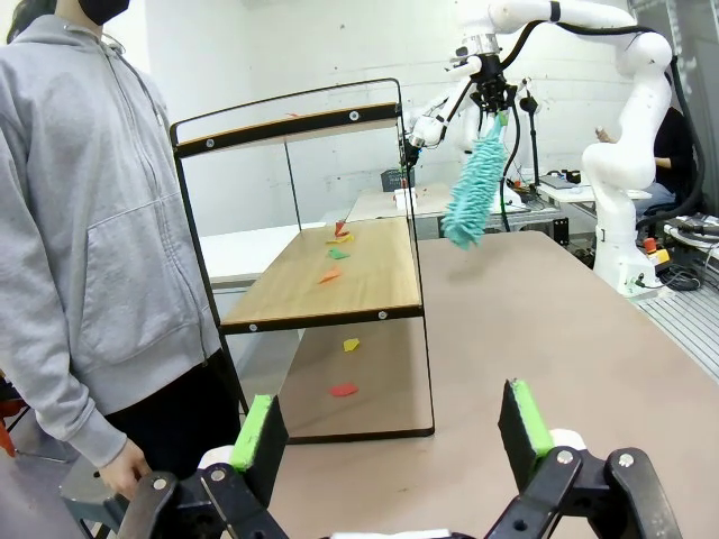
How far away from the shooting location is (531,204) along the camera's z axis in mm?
2041

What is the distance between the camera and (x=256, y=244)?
1.41 metres

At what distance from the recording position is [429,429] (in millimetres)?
423

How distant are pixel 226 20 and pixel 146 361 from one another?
10.397ft

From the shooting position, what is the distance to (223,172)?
2.55 meters

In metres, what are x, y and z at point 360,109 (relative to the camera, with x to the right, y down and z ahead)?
(0.000, -0.132, 0.306)

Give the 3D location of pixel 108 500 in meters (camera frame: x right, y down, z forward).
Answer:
(-0.607, 0.541, 0.743)

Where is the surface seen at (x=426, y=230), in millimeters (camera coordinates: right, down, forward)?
(368, -252, 2252)

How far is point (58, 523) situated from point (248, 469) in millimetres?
1818

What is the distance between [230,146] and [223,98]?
9.013ft

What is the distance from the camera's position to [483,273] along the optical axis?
85.4 cm

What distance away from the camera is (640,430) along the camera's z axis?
0.35 metres

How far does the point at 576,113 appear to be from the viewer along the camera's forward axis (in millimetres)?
3330

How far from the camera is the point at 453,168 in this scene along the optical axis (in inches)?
133.16

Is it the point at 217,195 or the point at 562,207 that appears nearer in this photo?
the point at 562,207

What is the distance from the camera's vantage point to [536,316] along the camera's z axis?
0.64 metres

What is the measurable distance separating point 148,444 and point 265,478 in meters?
0.57

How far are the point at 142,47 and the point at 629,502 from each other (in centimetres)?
224.5

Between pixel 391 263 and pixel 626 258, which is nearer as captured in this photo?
pixel 391 263

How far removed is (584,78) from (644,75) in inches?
127.50

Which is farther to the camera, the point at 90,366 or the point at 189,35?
the point at 189,35

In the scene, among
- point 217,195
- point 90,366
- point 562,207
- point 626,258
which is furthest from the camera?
point 217,195

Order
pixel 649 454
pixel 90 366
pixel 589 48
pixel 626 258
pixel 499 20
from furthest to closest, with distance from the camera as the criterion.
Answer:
1. pixel 589 48
2. pixel 626 258
3. pixel 499 20
4. pixel 90 366
5. pixel 649 454
